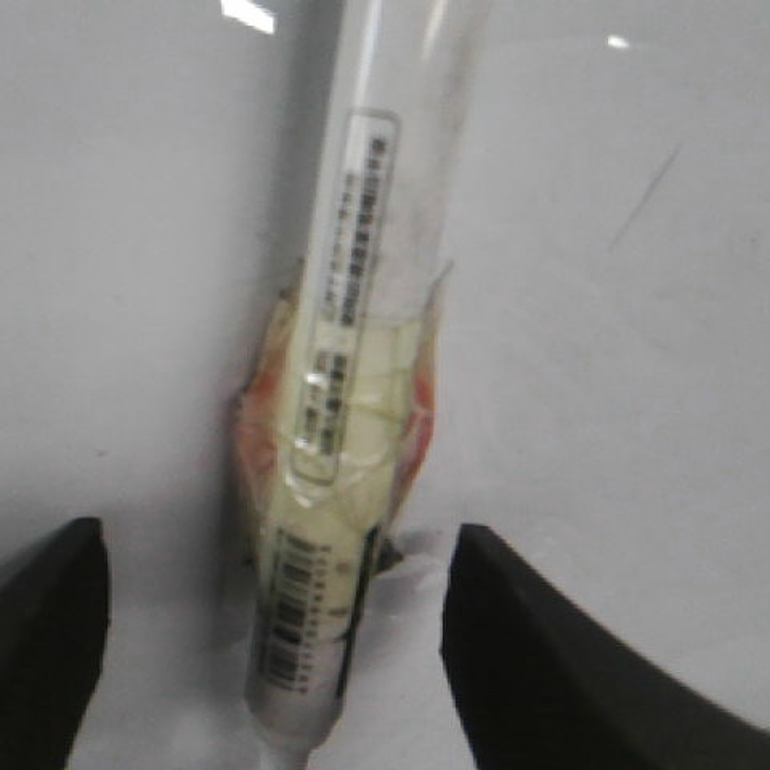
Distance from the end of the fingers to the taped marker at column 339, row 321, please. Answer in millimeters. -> 47 millimeters
